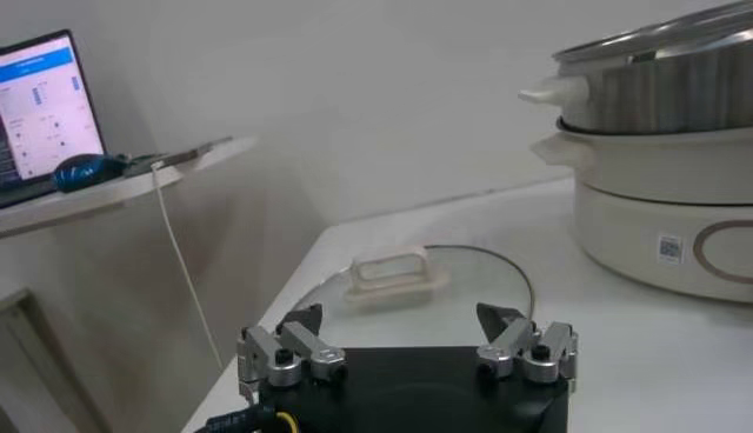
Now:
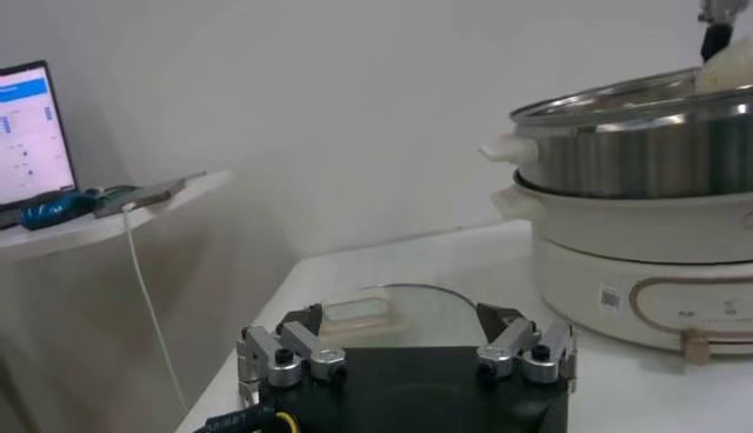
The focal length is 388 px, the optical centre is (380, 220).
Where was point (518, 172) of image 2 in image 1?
[561, 118]
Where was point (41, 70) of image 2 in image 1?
[65, 39]
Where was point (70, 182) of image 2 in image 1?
[99, 151]
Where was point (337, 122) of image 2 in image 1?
[362, 82]
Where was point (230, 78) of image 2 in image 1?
[251, 39]
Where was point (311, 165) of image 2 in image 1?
[336, 128]
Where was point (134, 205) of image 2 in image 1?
[162, 164]
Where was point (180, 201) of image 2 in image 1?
[207, 163]
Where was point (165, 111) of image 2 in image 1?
[188, 77]
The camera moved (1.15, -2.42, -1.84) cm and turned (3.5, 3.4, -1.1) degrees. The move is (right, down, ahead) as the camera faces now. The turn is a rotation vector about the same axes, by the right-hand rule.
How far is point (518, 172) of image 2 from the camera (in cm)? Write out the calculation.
Match in image 1: (561, 118)
Lens distortion: small
With the camera's turn undone = (561, 118) rotated by (-3.5, -3.4, 1.1) degrees = (533, 148)
Shift in y = 148 - 172 = -24 px
Pixels from centre = 148 - 220 = -72 px
Depth = (focal length * move down - pixels from centre * move ahead) / shift = (388 * (-2.42) - (-72) * (-1.84)) / (-24) = (-938.96 - 132.48) / (-24) = -1071.44 / (-24) = 44.6 cm
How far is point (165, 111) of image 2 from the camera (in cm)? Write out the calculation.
Match in image 1: (188, 77)
Lens distortion: small
With the camera's turn undone = (188, 77) rotated by (-3.5, -3.4, 1.1) degrees = (165, 95)
Shift in y = 95 - 111 = -16 px
Pixels from centre = 95 - 220 = -125 px
Depth = (focal length * move down - pixels from centre * move ahead) / shift = (388 * (-2.42) - (-125) * (-1.84)) / (-16) = (-938.96 - 230) / (-16) = -1168.96 / (-16) = 73.1 cm
